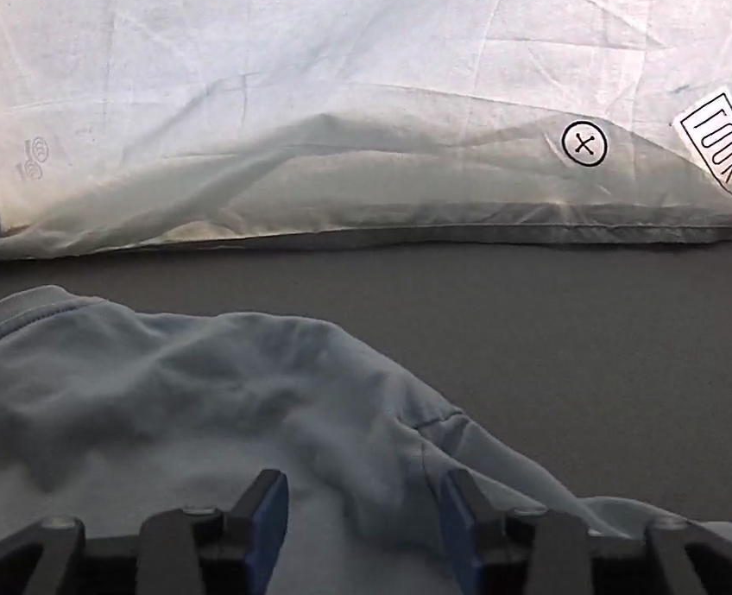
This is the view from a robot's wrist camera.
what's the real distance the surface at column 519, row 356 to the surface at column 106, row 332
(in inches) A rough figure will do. 7 inches.
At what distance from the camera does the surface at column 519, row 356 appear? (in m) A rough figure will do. 0.28 meters.
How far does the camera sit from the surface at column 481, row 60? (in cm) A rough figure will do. 33 centimeters.
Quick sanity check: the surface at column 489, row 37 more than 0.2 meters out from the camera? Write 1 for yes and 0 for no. 1
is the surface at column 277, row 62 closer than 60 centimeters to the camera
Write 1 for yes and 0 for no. 1
